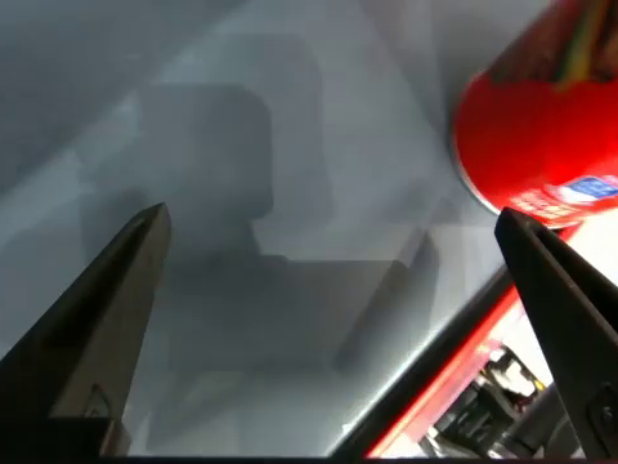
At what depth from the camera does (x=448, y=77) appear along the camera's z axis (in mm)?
168

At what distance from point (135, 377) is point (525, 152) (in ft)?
0.468

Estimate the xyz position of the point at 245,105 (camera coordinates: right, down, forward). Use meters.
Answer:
(-0.024, -0.048, 0.160)

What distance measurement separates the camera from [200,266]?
149 mm

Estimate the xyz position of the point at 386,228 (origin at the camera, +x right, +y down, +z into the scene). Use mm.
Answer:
(28, -1, 155)

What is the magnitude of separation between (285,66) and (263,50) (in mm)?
11

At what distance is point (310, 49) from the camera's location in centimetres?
16.6

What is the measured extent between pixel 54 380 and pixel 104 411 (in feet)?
0.057

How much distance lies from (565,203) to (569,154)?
2.2cm

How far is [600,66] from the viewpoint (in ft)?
0.320

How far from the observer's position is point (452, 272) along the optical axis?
0.154 metres

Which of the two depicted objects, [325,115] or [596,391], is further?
[325,115]

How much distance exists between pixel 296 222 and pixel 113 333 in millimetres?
78

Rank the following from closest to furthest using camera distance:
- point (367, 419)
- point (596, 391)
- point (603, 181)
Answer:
point (596, 391) < point (603, 181) < point (367, 419)

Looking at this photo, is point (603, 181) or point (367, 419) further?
point (367, 419)

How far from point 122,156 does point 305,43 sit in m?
0.082

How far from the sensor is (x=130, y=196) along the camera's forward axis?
15.1cm

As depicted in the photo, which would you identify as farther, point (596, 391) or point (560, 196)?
point (560, 196)

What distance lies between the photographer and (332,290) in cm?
15.0

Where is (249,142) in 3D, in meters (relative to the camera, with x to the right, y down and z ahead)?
(-0.022, -0.033, 0.158)

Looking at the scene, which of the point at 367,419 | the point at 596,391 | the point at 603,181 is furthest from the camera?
the point at 367,419

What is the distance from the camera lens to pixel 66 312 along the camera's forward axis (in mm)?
83

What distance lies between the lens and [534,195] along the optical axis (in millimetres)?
135
